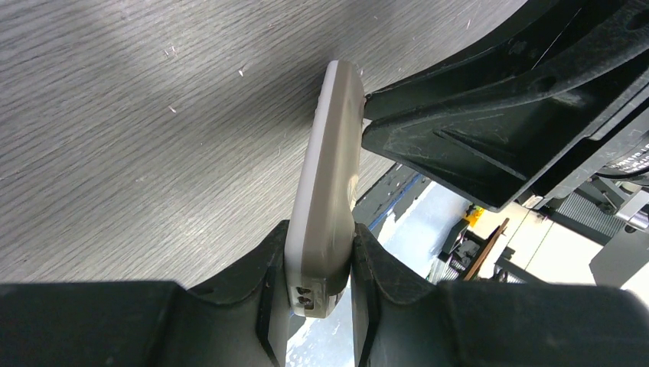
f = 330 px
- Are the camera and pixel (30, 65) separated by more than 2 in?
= yes
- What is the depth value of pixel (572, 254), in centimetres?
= 372.7
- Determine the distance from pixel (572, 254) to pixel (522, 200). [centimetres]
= 455.0
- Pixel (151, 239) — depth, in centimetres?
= 15.5
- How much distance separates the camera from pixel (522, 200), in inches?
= 6.6
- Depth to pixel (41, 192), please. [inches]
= 4.4
